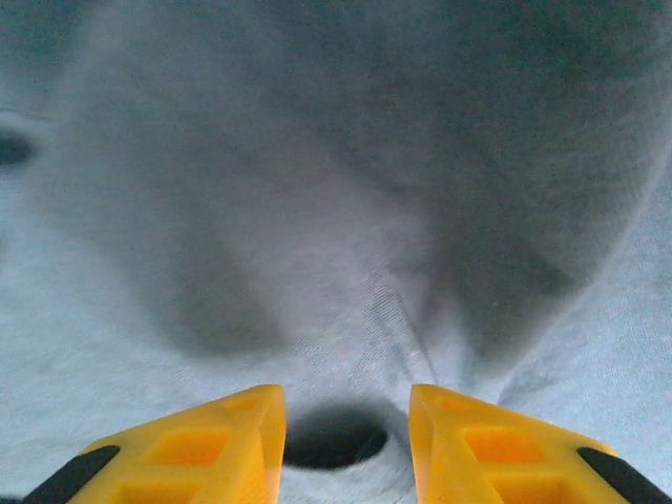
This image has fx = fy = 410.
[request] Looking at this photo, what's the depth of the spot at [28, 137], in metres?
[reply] 0.074 metres
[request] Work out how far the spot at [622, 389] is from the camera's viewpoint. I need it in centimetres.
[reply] 12.8 centimetres
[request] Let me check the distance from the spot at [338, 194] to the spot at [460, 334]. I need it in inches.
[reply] 2.2 inches
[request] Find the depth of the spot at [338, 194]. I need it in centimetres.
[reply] 8.8 centimetres
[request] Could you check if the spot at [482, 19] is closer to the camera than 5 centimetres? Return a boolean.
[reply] false
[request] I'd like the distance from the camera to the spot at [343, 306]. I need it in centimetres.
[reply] 10.7 centimetres
